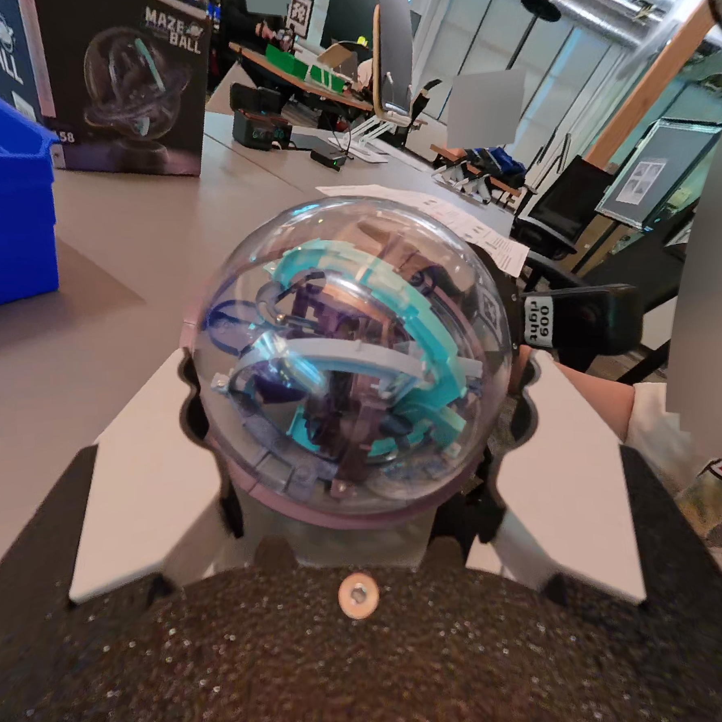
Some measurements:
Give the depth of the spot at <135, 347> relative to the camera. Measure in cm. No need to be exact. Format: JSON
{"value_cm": 23}

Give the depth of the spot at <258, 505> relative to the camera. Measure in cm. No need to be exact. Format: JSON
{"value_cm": 18}

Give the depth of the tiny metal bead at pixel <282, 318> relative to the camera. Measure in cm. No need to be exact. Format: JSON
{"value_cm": 12}

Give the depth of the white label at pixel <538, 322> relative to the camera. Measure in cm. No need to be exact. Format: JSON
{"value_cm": 26}

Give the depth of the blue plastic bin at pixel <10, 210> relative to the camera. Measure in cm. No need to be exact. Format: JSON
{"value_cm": 19}

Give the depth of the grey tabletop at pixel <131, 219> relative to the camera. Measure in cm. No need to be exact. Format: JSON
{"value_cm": 34}

